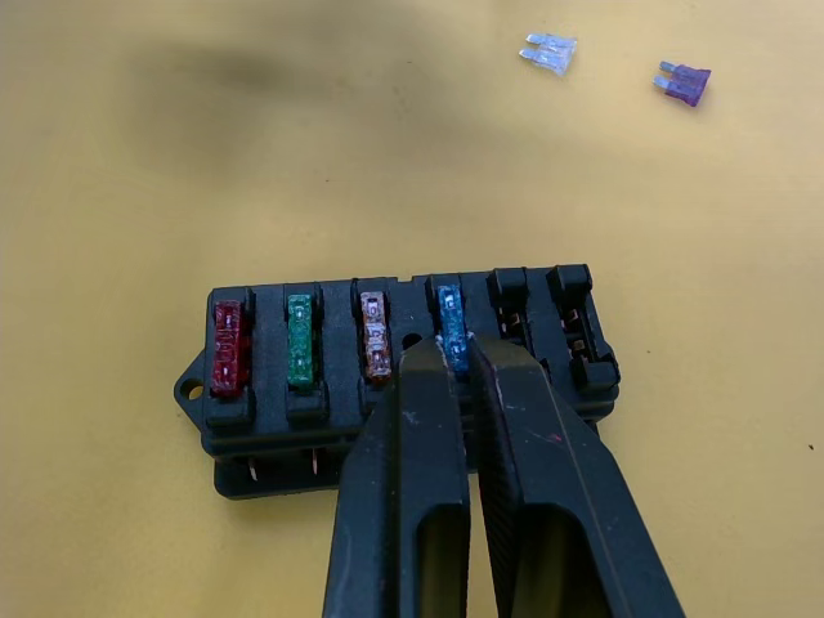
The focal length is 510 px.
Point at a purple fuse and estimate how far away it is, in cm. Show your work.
Position in the image: (684, 83)
Opposite edges: (659, 73), (704, 89)
Size in the image = √((704 - 659)² + (89 - 73)²) = 48 px
True size ≈ 1.7 cm
Depth = focal length · true size / size in the image = 510 · 1.7 / 48 = 18.1 cm
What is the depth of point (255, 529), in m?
0.113
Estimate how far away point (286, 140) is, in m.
0.158
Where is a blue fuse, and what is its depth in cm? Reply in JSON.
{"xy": [451, 313], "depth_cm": 11.4}
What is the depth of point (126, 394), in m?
0.122
